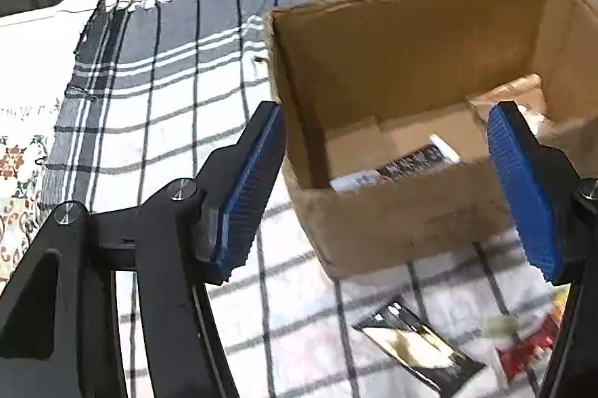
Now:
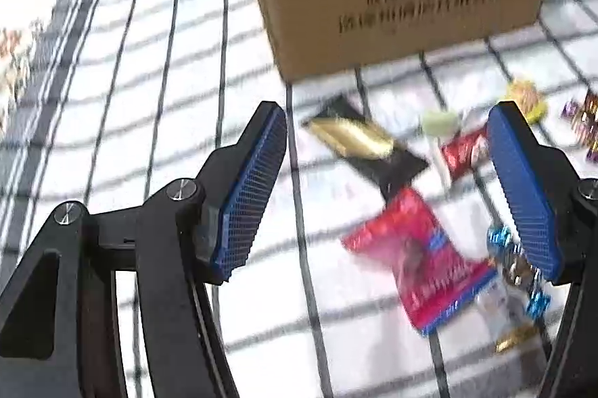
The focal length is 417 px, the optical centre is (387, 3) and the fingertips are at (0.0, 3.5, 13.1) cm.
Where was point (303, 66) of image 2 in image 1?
[353, 265]
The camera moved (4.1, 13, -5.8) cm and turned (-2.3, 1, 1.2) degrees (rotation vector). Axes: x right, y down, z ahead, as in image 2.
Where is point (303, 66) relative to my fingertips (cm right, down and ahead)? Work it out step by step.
Same point in image 1: (353, 265)
Lens distortion: too large to triangulate
Depth ≈ 31.6 cm
Right of the camera ≈ -6.5 cm
Down from the camera ≈ 4.9 cm
Offset = (right, down, depth) - fingertips = (-6.5, 4.9, 31.6) - (0.0, 3.5, 13.1) = (-6.5, 1.4, 18.5) cm
Would the fingertips close on that exact spot? no
